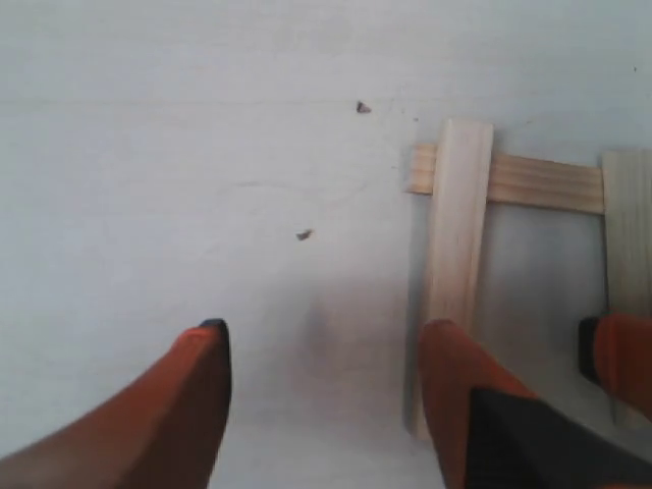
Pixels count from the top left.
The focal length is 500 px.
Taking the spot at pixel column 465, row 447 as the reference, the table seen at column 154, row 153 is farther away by 6.9 cm.
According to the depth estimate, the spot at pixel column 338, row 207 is 17.9 cm from the camera.
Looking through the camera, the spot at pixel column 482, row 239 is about 19.7 cm away.
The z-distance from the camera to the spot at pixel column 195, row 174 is 16.4 cm.
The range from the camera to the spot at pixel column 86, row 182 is 15.4 cm.
